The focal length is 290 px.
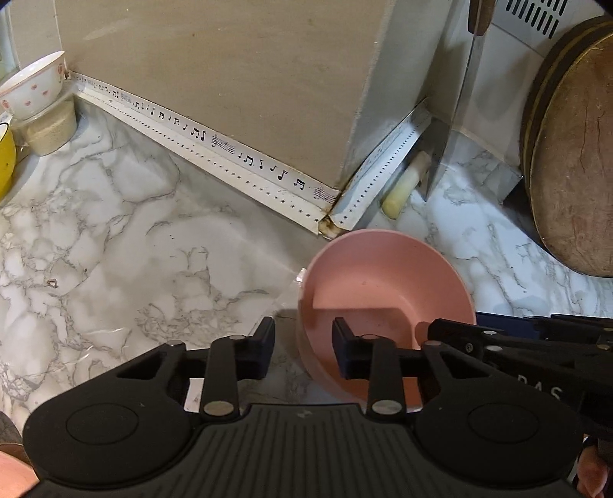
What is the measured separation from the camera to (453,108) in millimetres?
271

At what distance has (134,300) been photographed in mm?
188

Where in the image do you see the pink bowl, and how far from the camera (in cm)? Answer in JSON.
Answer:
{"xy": [386, 283], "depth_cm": 20.7}

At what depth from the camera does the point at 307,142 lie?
0.503 ft

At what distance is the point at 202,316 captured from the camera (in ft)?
0.626

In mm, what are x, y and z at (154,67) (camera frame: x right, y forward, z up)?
(-120, 171, 151)

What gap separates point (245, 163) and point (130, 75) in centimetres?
16.2

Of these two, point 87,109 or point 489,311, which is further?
point 87,109

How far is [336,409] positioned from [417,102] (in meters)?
0.297

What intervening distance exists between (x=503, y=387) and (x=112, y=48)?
0.361 metres

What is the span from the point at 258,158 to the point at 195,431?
0.169 metres

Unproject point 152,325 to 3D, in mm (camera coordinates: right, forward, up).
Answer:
(-108, 181, -50)

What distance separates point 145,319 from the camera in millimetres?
182

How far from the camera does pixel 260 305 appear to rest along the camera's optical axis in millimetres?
202

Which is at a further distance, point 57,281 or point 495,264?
point 495,264

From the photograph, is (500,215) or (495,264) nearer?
(495,264)

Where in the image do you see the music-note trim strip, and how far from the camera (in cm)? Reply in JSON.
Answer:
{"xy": [214, 144], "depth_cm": 19.8}

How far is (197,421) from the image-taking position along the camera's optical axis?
0.056 metres

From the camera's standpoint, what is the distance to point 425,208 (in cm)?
28.3

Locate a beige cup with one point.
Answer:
(49, 130)

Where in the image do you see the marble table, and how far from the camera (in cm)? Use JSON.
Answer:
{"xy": [115, 245], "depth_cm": 20.8}
